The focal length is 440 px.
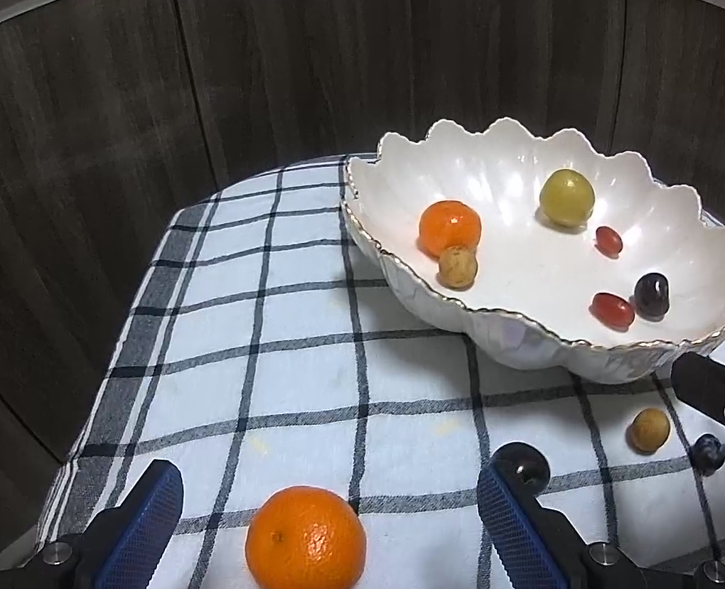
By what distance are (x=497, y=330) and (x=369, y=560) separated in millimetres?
109

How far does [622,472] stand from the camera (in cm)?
17.5

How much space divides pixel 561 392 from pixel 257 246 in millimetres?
242

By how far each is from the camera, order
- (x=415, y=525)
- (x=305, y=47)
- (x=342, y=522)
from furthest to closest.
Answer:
1. (x=305, y=47)
2. (x=415, y=525)
3. (x=342, y=522)

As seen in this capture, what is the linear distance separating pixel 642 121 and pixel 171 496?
70.5 cm

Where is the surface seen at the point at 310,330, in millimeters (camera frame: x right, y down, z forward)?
(-31, 21, 260)

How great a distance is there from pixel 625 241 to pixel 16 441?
746 mm

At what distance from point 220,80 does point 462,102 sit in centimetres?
43.4

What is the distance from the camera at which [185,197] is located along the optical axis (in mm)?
534

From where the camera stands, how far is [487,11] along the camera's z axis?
58.9 centimetres

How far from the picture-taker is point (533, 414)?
209mm

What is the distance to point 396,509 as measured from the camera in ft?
0.560

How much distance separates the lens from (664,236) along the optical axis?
293 mm

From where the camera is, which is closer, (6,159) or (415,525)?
(415,525)

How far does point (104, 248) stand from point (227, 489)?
41.5cm

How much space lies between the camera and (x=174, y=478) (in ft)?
0.318

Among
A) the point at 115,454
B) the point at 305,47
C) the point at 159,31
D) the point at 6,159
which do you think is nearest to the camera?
the point at 115,454

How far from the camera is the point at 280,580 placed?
12.2 centimetres

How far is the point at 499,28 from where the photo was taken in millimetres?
596

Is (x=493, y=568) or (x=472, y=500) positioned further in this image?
(x=472, y=500)

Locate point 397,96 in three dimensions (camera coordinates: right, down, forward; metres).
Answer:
(0.070, -0.373, 0.759)

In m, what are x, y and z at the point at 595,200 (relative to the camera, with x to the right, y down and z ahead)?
(0.207, -0.088, 0.342)

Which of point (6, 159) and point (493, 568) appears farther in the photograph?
point (6, 159)
